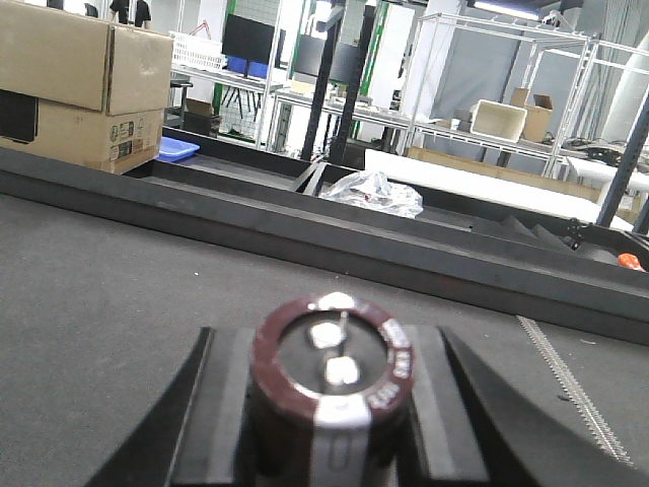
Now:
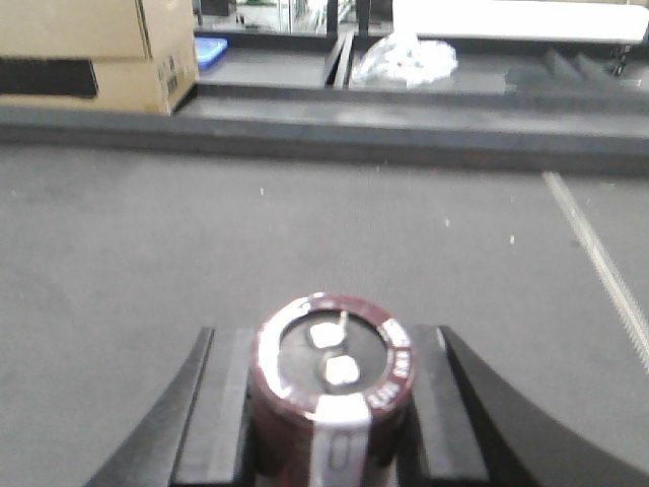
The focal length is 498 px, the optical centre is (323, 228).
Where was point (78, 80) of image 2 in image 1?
[17, 121]
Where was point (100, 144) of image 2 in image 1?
[19, 193]
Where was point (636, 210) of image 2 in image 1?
[622, 372]
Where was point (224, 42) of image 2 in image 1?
[196, 147]
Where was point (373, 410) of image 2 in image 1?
moved
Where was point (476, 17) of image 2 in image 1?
[441, 177]
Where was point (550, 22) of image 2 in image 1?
[509, 195]
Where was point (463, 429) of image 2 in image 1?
on the gripper
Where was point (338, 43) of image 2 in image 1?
[309, 168]
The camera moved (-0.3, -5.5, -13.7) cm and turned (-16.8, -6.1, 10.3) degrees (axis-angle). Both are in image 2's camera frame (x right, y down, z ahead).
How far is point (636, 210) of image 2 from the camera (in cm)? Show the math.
Same point in image 1: (622, 372)
Lens distortion: small
Corrected for the turn = (622, 372) rotated by (16.8, 6.1, -10.3) degrees = (699, 165)
Disparity in x = 699 - 636 = 63 px
Pixels from centre = 699 - 323 = 376 px
Depth = (focal length * move right - pixels from centre * move ahead) / disparity = (498 * (-0.3) - 376 * (-13.7)) / 63 = (-149.4 - (-5151.2)) / 63 = 5001.8 / 63 = 79.4 cm
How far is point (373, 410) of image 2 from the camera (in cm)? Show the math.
Same point in image 1: it moved, so can't triangulate
Depth by eye: about 8.5 cm
